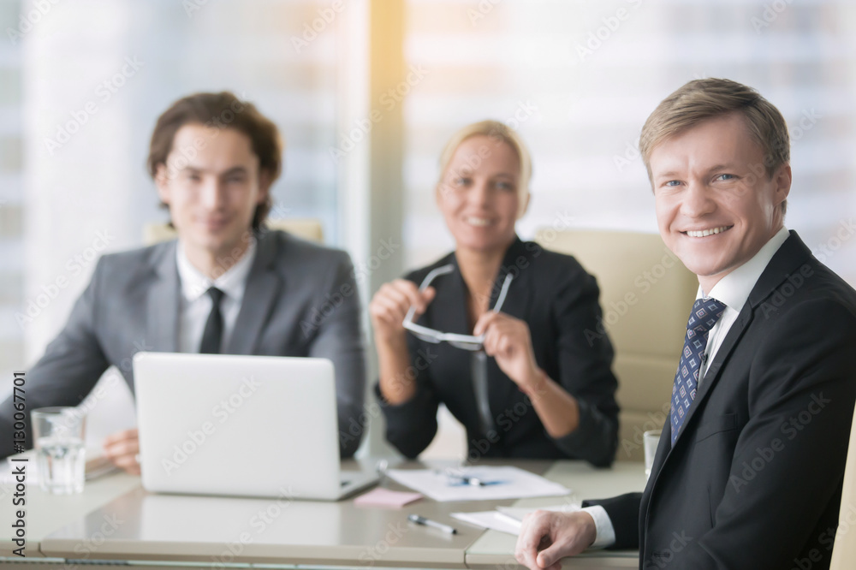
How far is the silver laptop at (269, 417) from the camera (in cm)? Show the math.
Opposite edges: (140, 468), (377, 476)
Physical span parallel to the image plane ≈ 34.7 cm
Apparent span = √((377 - 140)² + (476 - 468)²) = 237 px
Focal length ≈ 2120 px
Distance from the camera = focal length × physical span / apparent span = 2120 × 34.7 / 237 = 310.4 cm
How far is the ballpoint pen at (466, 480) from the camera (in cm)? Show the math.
Opposite edges: (446, 474), (486, 484)
Physical span parallel to the image plane ≈ 6.2 cm
Apparent span = √((486 - 446)² + (484 - 474)²) = 41 px
Distance from the camera = focal length × physical span / apparent span = 2120 × 6.2 / 41 = 320.6 cm
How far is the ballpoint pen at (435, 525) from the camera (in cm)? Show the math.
Opposite edges: (407, 517), (457, 531)
Physical span parallel to the image plane ≈ 7.4 cm
Apparent span = √((457 - 407)² + (531 - 517)²) = 52 px
Distance from the camera = focal length × physical span / apparent span = 2120 × 7.4 / 52 = 301.7 cm
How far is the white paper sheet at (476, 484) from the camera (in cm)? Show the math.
Opposite edges: (384, 473), (568, 493)
Physical span parallel to the image plane ≈ 28.0 cm
Apparent span = √((568 - 384)² + (493 - 473)²) = 185 px
Distance from the camera = focal length × physical span / apparent span = 2120 × 28.0 / 185 = 320.9 cm
